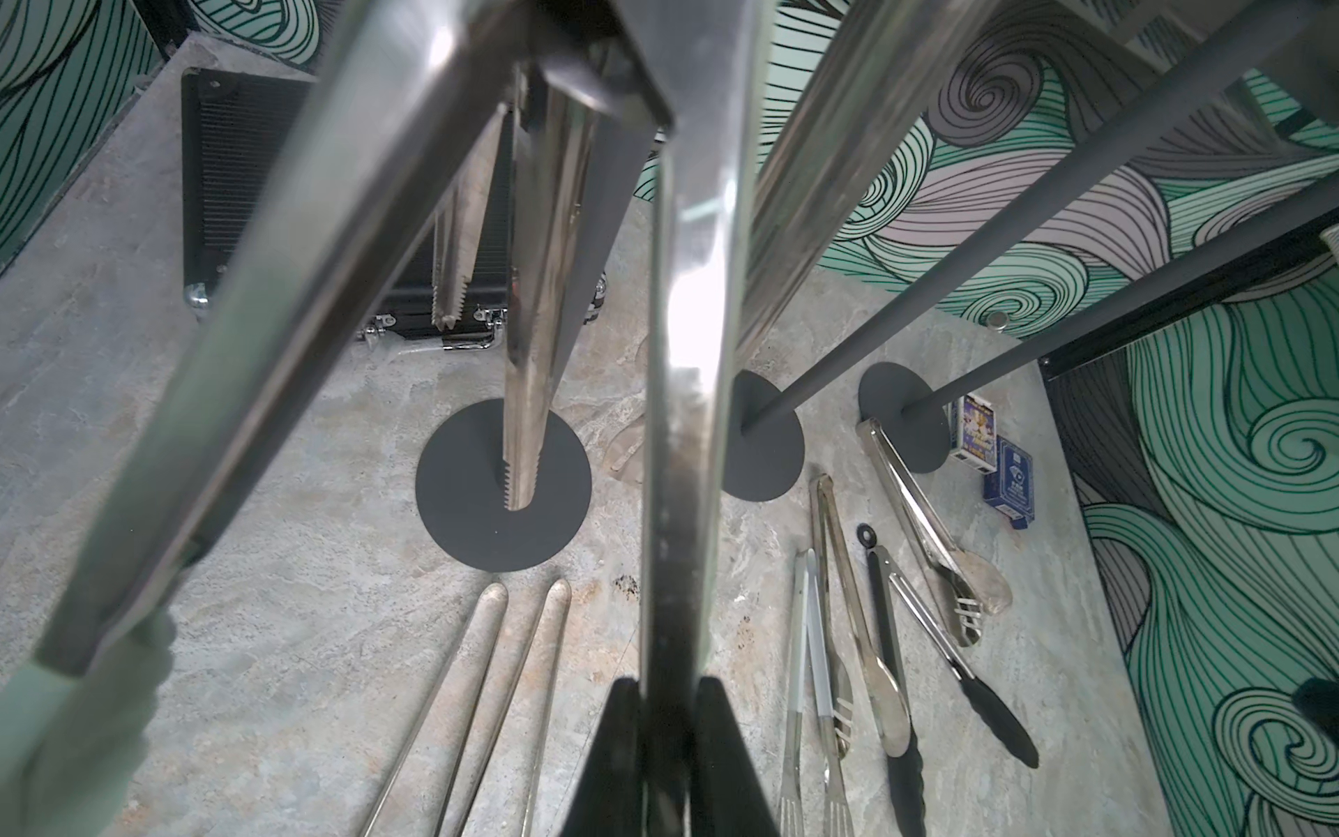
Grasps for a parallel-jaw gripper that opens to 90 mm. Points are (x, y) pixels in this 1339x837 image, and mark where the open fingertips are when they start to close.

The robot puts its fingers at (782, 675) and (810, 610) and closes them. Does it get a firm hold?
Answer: No

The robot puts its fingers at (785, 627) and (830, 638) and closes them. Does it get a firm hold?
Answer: Yes

